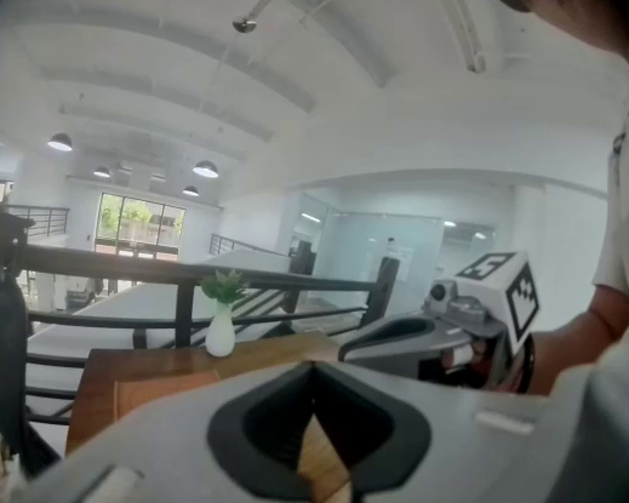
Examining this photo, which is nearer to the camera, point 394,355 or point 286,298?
point 394,355

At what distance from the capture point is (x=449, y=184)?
115.89 inches

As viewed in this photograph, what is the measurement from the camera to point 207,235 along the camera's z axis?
6631mm

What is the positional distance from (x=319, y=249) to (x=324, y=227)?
598 millimetres

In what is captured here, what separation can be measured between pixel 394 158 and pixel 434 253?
7.468 ft

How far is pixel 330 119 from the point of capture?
2786mm

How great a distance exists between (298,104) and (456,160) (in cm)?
289.4

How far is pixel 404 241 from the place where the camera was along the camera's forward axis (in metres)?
3.727

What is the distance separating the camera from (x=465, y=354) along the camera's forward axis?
0.104m

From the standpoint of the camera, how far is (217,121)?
352.2cm

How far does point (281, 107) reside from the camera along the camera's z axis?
10.371 ft

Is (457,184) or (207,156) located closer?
(457,184)

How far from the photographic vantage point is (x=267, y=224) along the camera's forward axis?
4.099 meters

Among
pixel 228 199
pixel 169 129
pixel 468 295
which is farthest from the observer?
pixel 228 199

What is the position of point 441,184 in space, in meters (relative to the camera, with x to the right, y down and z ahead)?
(2.410, -1.313, 3.054)

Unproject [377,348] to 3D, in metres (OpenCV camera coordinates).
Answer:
(0.050, 0.075, 0.127)

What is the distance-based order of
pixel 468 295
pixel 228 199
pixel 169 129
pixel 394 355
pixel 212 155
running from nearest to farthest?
1. pixel 394 355
2. pixel 468 295
3. pixel 169 129
4. pixel 212 155
5. pixel 228 199

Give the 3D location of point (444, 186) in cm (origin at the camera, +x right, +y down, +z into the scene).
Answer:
(245.3, -129.0, 303.8)

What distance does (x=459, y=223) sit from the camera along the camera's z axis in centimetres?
314.7

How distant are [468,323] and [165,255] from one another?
838.6cm

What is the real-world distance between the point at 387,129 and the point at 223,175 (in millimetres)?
6268

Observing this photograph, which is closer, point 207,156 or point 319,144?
point 319,144

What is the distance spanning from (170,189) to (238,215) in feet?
9.632
